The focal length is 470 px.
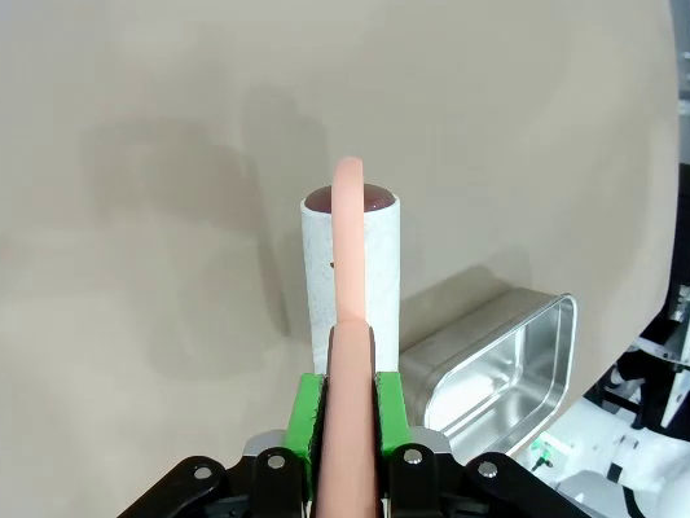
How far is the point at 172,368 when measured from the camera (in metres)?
0.239

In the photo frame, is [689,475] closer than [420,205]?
No

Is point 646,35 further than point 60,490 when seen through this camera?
Yes

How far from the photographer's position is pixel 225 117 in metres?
0.228

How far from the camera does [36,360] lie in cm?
19.4

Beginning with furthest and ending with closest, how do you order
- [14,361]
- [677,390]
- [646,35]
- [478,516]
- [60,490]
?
[677,390]
[646,35]
[60,490]
[14,361]
[478,516]

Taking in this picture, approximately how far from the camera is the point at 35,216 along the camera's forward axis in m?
0.184

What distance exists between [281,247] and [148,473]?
0.510 feet

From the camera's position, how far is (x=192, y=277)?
0.773 ft

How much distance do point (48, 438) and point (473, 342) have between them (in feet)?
0.902

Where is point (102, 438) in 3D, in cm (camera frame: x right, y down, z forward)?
(-13.2, 9.7, 22.1)

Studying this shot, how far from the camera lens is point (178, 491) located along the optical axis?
91 mm

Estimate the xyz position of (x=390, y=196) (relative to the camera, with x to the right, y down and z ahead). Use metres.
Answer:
(0.019, -0.027, 0.198)

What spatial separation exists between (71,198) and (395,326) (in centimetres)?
16.1

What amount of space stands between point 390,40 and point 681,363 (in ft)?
5.921

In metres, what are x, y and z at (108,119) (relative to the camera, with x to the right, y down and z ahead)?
(-0.110, -0.066, 0.194)

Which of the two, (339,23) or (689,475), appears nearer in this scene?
(339,23)

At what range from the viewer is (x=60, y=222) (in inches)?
7.52

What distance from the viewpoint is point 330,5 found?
0.804 feet

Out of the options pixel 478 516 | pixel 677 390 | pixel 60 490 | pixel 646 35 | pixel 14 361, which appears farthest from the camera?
pixel 677 390

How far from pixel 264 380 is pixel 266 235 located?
88 millimetres

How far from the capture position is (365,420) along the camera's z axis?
0.126m

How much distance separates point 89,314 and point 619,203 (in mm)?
555
